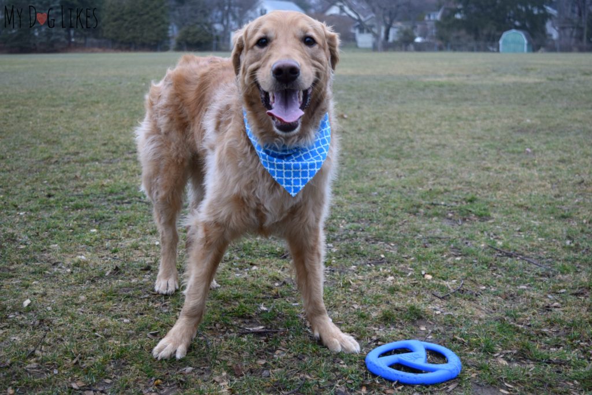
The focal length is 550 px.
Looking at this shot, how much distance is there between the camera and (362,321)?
12.8 feet

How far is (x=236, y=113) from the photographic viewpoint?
364cm

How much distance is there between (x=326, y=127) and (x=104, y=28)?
5218cm

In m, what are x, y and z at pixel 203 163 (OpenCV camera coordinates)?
(-0.73, -0.27, 4.34)

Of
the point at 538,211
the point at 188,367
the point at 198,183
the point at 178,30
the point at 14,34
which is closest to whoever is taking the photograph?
the point at 188,367

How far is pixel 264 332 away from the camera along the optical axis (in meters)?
3.69

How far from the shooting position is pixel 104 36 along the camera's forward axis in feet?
166

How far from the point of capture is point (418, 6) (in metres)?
77.2

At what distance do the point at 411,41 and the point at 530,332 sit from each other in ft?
211

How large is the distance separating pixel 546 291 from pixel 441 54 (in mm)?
47499

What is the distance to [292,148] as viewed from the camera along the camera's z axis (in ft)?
11.5

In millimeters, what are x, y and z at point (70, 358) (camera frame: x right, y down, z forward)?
(-1331, 953, 3254)

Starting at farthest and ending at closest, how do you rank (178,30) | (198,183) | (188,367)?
(178,30) → (198,183) → (188,367)

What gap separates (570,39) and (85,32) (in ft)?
152

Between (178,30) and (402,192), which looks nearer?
(402,192)

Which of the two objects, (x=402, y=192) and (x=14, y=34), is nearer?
(x=402, y=192)

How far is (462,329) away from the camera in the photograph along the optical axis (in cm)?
372

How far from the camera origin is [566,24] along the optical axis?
2365 inches

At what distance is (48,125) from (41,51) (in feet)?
127

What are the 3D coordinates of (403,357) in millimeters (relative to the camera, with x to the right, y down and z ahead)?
(633, 945, 3250)

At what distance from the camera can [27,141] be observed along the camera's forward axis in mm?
8867

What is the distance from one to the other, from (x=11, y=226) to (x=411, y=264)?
3784 millimetres
